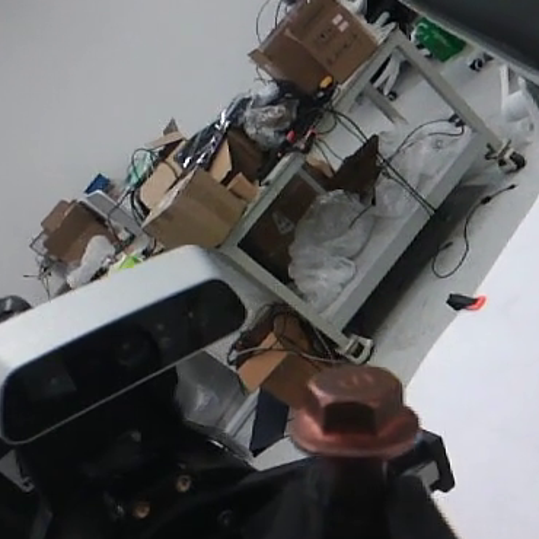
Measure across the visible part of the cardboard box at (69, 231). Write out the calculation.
Actual size: about 32.5 cm
Opposite edges: (44, 245), (97, 216)
Size in the image = sqrt((97 - 44)^2 + (245 - 216)^2) = 60 px
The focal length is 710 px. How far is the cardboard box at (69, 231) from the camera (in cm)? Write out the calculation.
Distance from the camera = focal length * actual size / size in the image = 710 * 32.5 / 60 = 384.6 cm
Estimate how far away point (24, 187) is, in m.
4.151
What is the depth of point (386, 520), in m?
0.105
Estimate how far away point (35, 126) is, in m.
4.135
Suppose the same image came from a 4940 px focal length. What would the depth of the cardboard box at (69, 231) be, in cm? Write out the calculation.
Distance from the camera = focal length * actual size / size in the image = 4940 * 32.5 / 60 = 2675.8 cm
